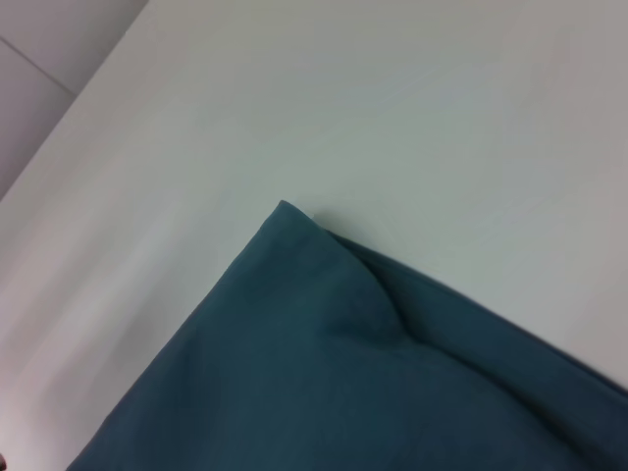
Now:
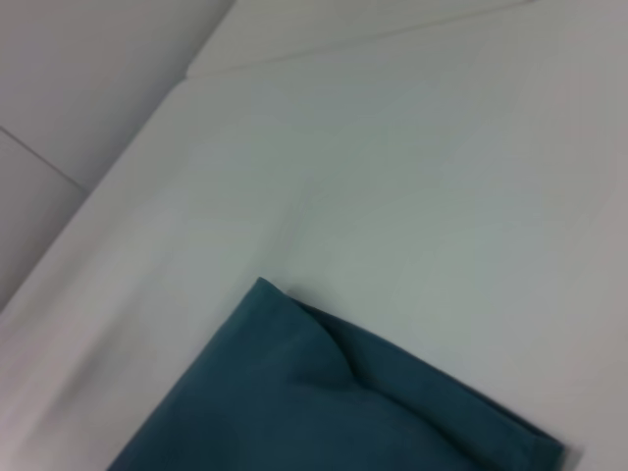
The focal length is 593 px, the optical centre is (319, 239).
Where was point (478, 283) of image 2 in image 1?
[569, 219]
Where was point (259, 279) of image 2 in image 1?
[282, 202]
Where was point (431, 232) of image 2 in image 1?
[501, 153]
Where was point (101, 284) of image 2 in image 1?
[95, 201]
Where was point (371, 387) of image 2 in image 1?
[427, 341]
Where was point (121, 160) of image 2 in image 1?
[113, 61]
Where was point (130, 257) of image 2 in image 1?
[126, 172]
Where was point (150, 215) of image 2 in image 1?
[148, 125]
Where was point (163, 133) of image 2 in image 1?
[160, 31]
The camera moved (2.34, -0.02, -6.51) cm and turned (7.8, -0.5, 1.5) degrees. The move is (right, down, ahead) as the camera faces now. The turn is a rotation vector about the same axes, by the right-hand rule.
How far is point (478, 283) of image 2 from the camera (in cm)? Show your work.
Same point in image 1: (569, 219)
Lens distortion: small
Corrected for the turn = (569, 219) rotated by (-7.8, 0.5, -1.5) degrees = (577, 293)
Disparity in x = 577 - 478 = 99 px
Pixels from centre = 577 - 319 = 258 px
Depth = (focal length * move right - pixels from centre * move ahead) / disparity = (593 * 2.34 - 258 * (-6.51)) / 99 = (1387.62 - (-1679.58)) / 99 = 3067.2 / 99 = 31.0 cm
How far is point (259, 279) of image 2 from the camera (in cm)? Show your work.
Same point in image 1: (282, 202)
Lens distortion: small
Corrected for the turn = (282, 202) rotated by (-7.8, 0.5, -1.5) degrees = (287, 284)
Disparity in x = 287 - 259 = 28 px
Pixels from centre = 287 - 319 = -32 px
Depth = (focal length * move right - pixels from centre * move ahead) / disparity = (593 * 2.34 - (-32) * (-6.51)) / 28 = (1387.62 - 208.32) / 28 = 1179.3 / 28 = 42.1 cm
